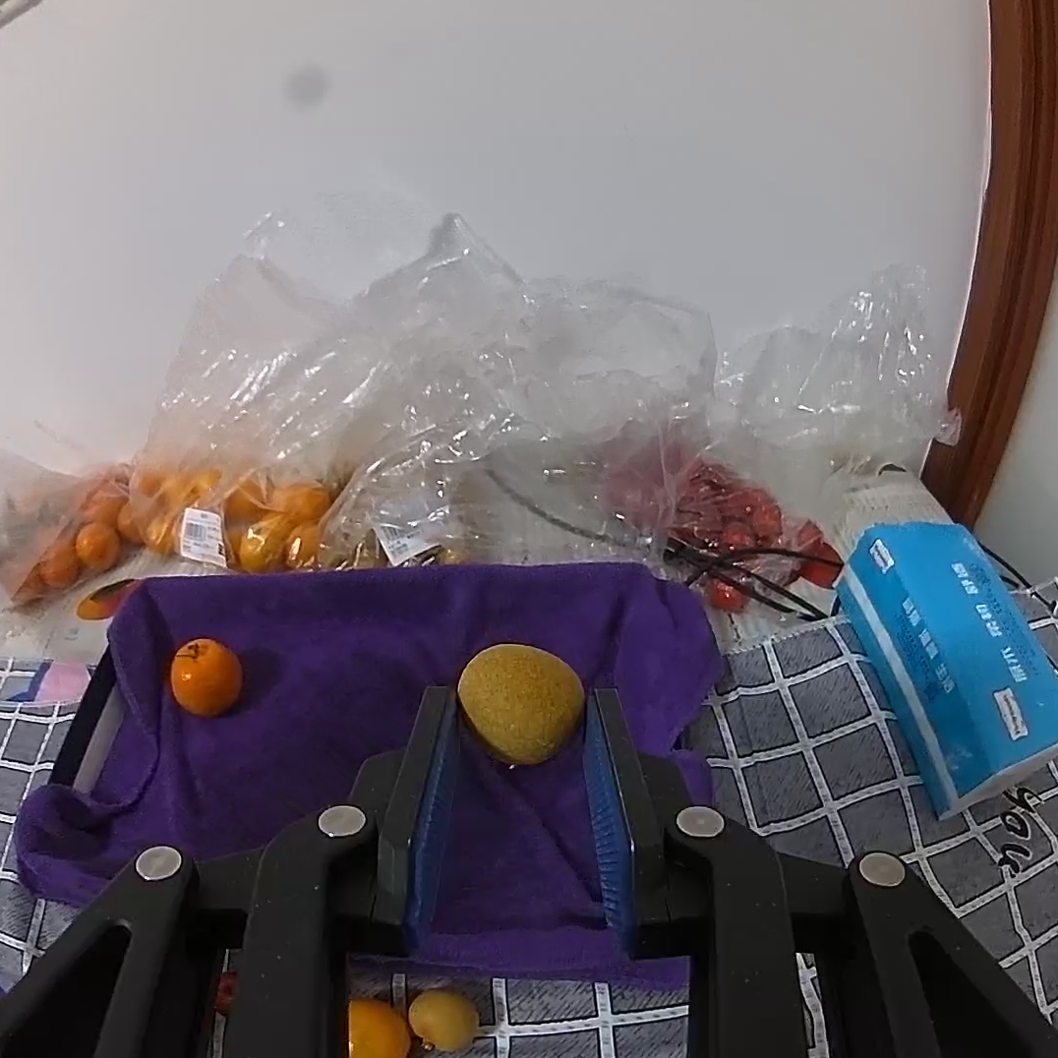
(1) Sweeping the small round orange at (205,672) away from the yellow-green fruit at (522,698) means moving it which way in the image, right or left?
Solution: Left.
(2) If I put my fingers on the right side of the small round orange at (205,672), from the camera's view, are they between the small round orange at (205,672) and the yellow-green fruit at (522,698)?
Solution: Yes.
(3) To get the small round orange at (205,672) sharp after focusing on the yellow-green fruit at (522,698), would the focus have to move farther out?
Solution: Yes.
